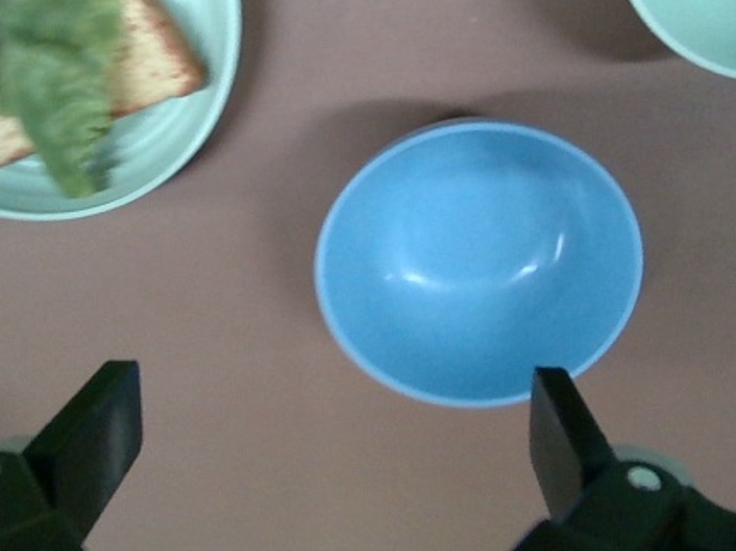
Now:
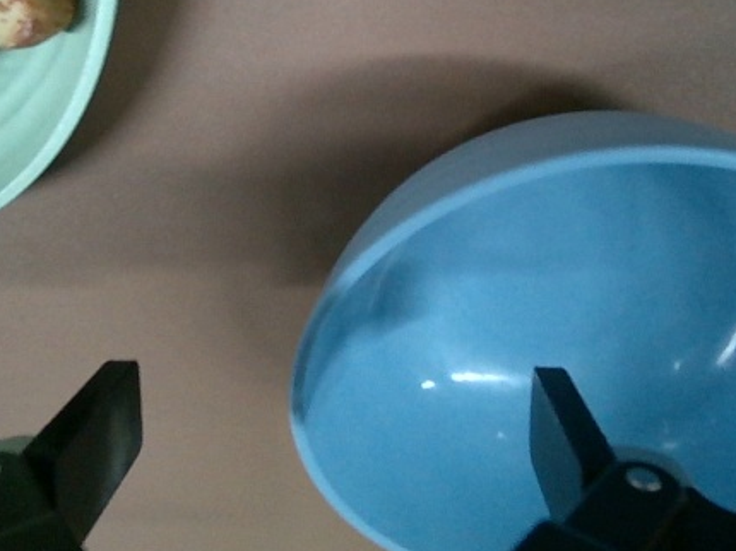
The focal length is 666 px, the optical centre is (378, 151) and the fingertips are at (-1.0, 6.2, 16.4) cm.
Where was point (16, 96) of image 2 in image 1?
[165, 127]
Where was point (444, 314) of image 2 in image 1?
[398, 239]
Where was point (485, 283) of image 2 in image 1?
[417, 216]
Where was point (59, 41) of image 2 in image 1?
[193, 96]
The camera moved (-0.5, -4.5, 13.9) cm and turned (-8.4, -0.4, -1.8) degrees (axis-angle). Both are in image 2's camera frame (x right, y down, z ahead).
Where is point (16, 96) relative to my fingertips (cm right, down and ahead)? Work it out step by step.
In image 1: (165, 127)
Lens distortion: small
Corrected for the turn = (165, 127) rotated by (8.4, 0.4, 1.8) degrees = (169, 21)
Disparity in x = 169 - 16 = 153 px
Pixels from centre = 169 - 378 = -209 px
Depth = (focal length * move right - pixels from centre * move ahead) / disparity = (666 * (-0.5) - (-209) * 13.9) / 153 = (-333 - (-2905.1)) / 153 = 2572.1 / 153 = 16.8 cm
Right of the camera = (x - centre x) * depth / focal length = (16 - 378) * 16.8 / 666 = -9.1 cm
Down from the camera = (y - centre y) * depth / focal length = (96 - 151) * 16.8 / 666 = -1.4 cm
Offset = (right, down, depth) - fingertips = (-9.1, -1.4, 16.8) - (-1.0, 6.2, 16.4) = (-8.1, -7.6, 0.4) cm
Would the fingertips close on that exact spot? no
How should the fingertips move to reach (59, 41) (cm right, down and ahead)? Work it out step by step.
In image 1: (193, 96)
Lens distortion: small
Corrected for the turn = (193, 96) rotated by (8.4, 0.4, 1.8) degrees = (197, -10)
Disparity in x = 197 - 59 = 138 px
Pixels from centre = 197 - 378 = -181 px
Depth = (focal length * move right - pixels from centre * move ahead) / disparity = (666 * (-0.5) - (-181) * 13.9) / 138 = (-333 - (-2515.9)) / 138 = 2182.9 / 138 = 15.8 cm
Right of the camera = (x - centre x) * depth / focal length = (59 - 378) * 15.8 / 666 = -7.6 cm
Down from the camera = (y - centre y) * depth / focal length = (41 - 151) * 15.8 / 666 = -2.6 cm
Offset = (right, down, depth) - fingertips = (-7.6, -2.6, 15.8) - (-1.0, 6.2, 16.4) = (-6.6, -8.8, -0.6) cm
Would the fingertips close on that exact spot? no
